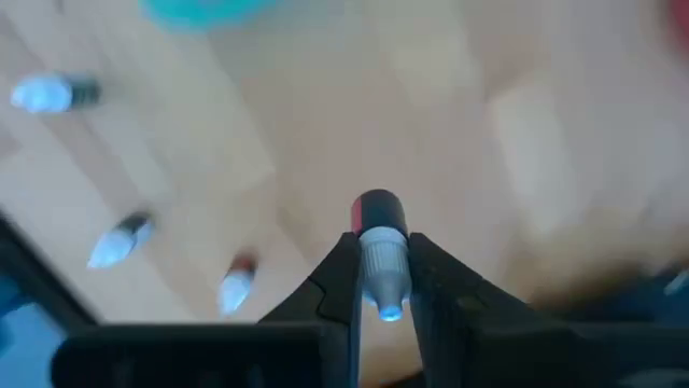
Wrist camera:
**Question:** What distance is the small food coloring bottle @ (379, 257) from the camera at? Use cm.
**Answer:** The z-distance from the camera to the small food coloring bottle @ (379, 257) is 9.2 centimeters.

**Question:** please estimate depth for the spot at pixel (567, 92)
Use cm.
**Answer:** In camera coordinates, the spot at pixel (567, 92) has a depth of 22.1 centimeters.

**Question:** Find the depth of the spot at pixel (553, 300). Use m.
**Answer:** Looking through the camera, the spot at pixel (553, 300) is about 0.268 meters away.

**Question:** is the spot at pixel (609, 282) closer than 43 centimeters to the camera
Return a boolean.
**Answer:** True

